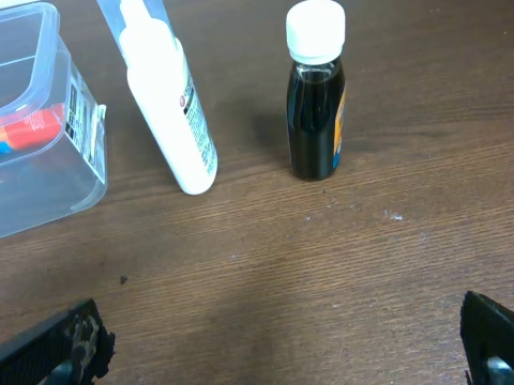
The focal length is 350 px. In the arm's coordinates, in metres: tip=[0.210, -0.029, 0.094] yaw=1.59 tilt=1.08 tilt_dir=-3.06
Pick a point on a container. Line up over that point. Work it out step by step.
Container: pixel (16, 138)
Spot straight below the gripper: (289, 380)
Gap right in the image ≈ -0.145 m
Gap up in the image ≈ 0.108 m
Image right, in the arm's axes = (cos(yaw), sin(yaw)) = (cos(1.59), sin(1.59)) = (-0.019, 1.000)
Image up, in the arm's axes = (-sin(yaw), cos(yaw)) = (-1.000, -0.019)
Move = gap right × image right + gap up × image up = -0.145 × (-0.019, 1.000) + 0.108 × (-1.000, -0.019) = (-0.105, -0.147) m
Goal = tip + move = (0.210, -0.029) + (-0.105, -0.147) = (0.105, -0.176) m
Distance to move = √((-0.105)² + (-0.147)²) = 0.181 m
Lined up before the move (within 0.02 m)? 0.181 ≥ 0.02, so no
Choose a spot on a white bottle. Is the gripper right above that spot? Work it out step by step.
White bottle: pixel (159, 76)
Spot straight below the gripper: (289, 380)
Gap right in the image ≈ -0.060 m
Gap up in the image ≈ 0.128 m
Image right, in the arm's axes = (cos(yaw), sin(yaw)) = (cos(1.59), sin(1.59)) = (-0.019, 1.000)
Image up, in the arm's axes = (-sin(yaw), cos(yaw)) = (-1.000, -0.019)
Move = gap right × image right + gap up × image up = -0.060 × (-0.019, 1.000) + 0.128 × (-1.000, -0.019) = (-0.127, -0.062) m
Goal = tip + move = (0.210, -0.029) + (-0.127, -0.062) = (0.083, -0.091) m
Distance to move = √((-0.127)² + (-0.062)²) = 0.141 m
Lined up (within 0.02 m)? 0.141 ≥ 0.02, so no
